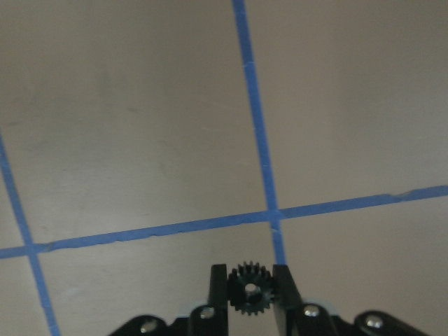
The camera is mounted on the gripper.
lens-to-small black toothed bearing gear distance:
138 mm.
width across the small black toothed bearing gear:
18 mm.
